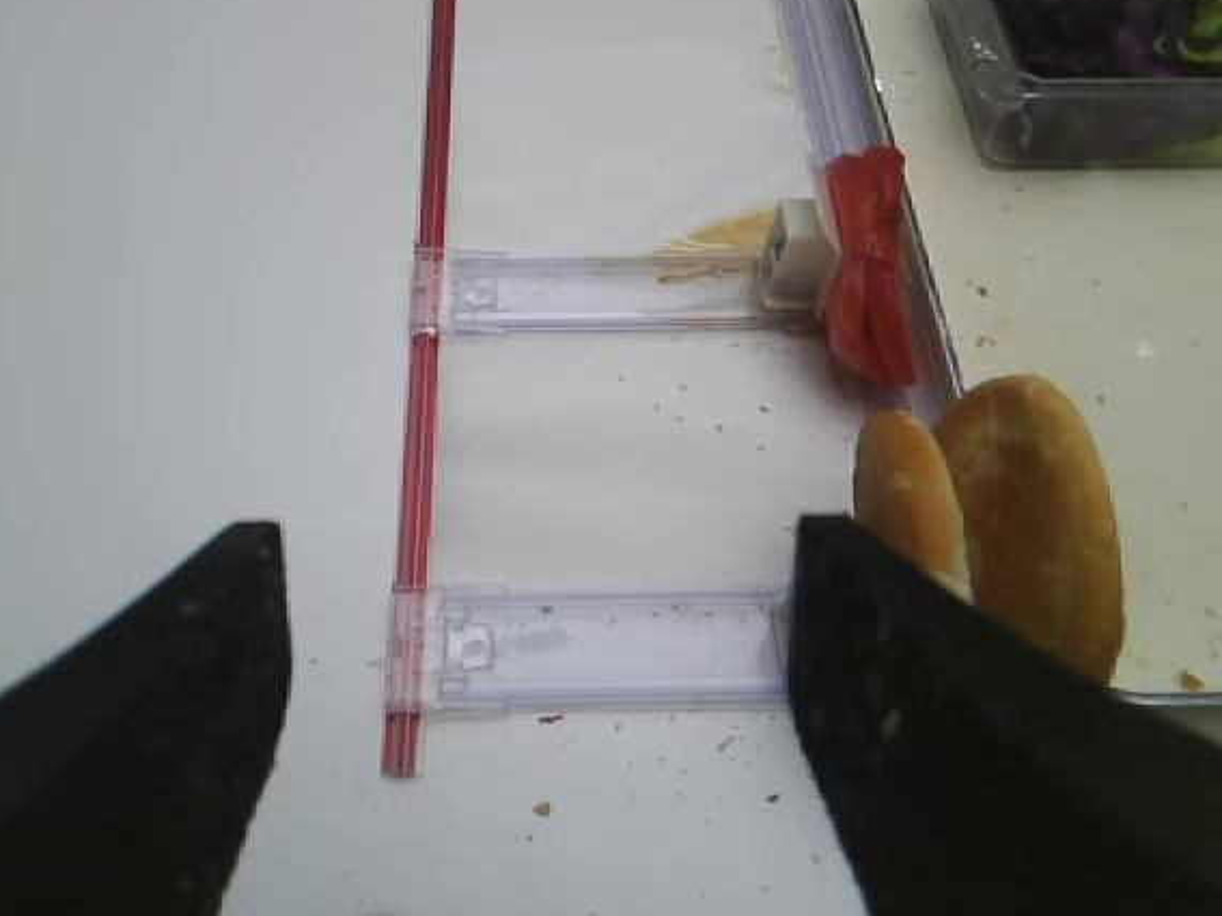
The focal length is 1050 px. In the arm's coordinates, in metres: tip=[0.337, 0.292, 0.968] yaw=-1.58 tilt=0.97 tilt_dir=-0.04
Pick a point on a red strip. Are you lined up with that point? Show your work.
Red strip: at (419, 447)
Where the gripper would land if lowered vertically: (504, 871)
Gap right in the image ≈ -0.031 m
Gap up in the image ≈ 0.133 m
Image right, in the arm's axes = (cos(yaw), sin(yaw)) = (cos(-1.58), sin(-1.58)) = (-0.009, -1.000)
Image up, in the arm's axes = (-sin(yaw), cos(yaw)) = (1.000, -0.009)
Move = gap right × image right + gap up × image up = -0.031 × (-0.009, -1.000) + 0.133 × (1.000, -0.009) = (0.133, 0.030) m
Goal = tip + move = (0.337, 0.292) + (0.133, 0.030) = (0.470, 0.322) m
Distance to move = √(0.133² + 0.030²) = 0.136 m
Lined up (within 0.02 m)? 0.136 ≥ 0.02, so no
